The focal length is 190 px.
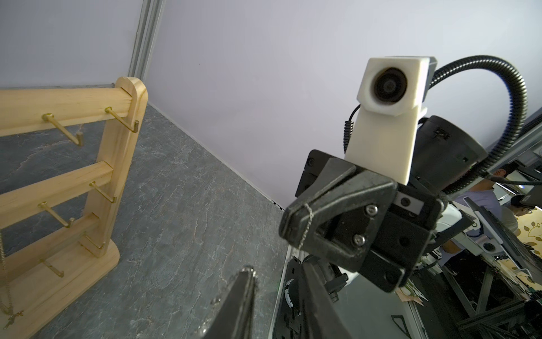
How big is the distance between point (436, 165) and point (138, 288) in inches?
16.62

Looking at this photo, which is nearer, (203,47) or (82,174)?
(82,174)

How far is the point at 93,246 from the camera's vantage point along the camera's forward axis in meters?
0.28

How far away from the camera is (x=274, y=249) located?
527 millimetres

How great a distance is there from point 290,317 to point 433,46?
69.7 centimetres

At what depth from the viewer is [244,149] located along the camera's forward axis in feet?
2.25

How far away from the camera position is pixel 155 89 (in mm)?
690

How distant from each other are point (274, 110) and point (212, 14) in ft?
1.05

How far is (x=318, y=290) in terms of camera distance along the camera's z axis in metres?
0.07

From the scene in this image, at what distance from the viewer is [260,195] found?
2.164 ft

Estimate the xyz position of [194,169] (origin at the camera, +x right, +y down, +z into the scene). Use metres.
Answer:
(-0.233, 0.008, 0.560)

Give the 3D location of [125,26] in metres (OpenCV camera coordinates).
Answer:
(-0.440, -0.391, 0.563)

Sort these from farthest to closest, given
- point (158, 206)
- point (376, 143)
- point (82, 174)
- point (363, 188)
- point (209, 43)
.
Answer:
point (209, 43), point (158, 206), point (82, 174), point (376, 143), point (363, 188)

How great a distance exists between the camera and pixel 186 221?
1.423ft

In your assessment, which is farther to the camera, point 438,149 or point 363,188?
point 438,149

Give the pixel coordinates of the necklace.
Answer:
(309, 221)

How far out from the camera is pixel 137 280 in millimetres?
311

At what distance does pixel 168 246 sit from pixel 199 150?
0.33 meters
